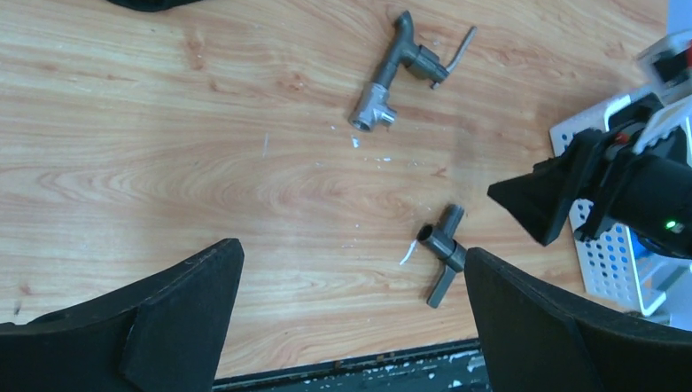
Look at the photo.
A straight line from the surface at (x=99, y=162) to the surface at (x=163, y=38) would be 4.4 inches long.
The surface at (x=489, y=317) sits 4.7 inches from the camera.
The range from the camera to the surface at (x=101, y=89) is 11.7 inches.
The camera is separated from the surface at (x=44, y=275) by 11.1 inches.
